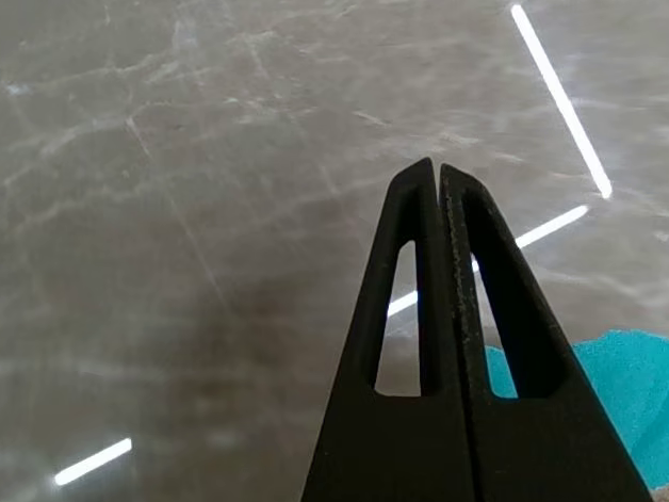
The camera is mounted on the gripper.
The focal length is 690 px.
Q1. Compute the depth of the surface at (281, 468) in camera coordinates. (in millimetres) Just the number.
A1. 163

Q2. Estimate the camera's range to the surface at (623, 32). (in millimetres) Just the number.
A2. 195

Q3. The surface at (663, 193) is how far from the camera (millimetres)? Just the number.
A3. 190

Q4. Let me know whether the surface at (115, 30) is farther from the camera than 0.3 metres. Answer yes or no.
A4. no

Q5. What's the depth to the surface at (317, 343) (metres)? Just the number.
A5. 0.168

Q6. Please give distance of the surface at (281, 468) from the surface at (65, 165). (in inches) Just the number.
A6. 3.4

